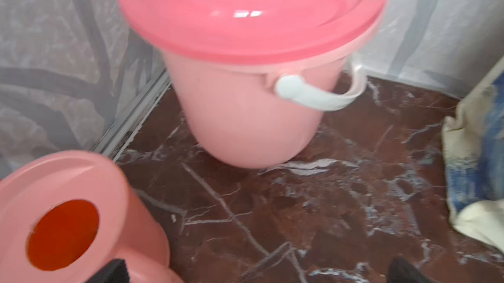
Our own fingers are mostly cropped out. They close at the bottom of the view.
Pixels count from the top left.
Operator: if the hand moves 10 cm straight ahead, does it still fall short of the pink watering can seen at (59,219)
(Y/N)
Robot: N
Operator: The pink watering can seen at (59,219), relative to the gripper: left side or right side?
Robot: left
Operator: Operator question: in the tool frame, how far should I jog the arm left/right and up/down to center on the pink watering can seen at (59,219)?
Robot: left 12.6 cm; down 3.9 cm
